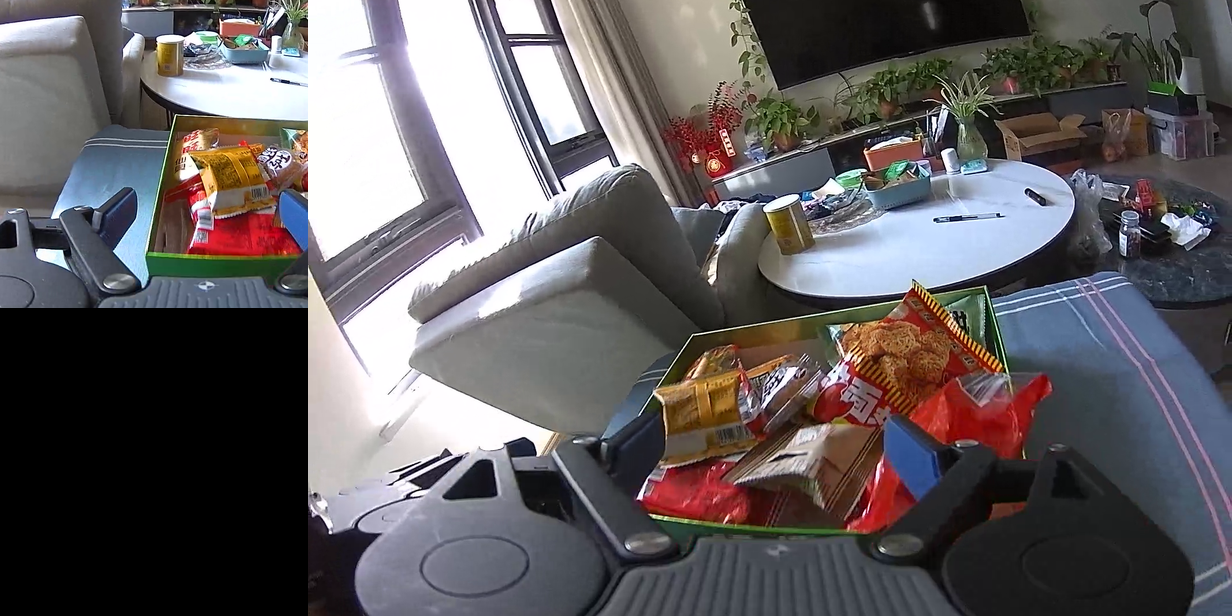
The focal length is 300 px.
[request] depth of the yellow can at [170, 55]
(A) 1860 mm (B) 882 mm
[reply] (B)
[request] Check which of the green box at [166, 164] and the blue striped cushion at [122, 160] is farther from the camera.
(A) the green box (B) the blue striped cushion
[reply] (B)
[request] Please tell me the depth of the blue tray at [246, 55] as seen from the camera.
(A) 961 mm (B) 1791 mm (C) 3338 mm
[reply] (A)
[request] Compare the depth of the yellow packet at [233, 178] and the round white table at [247, 91]; which is closer to the camera?
(A) the yellow packet (B) the round white table
[reply] (A)
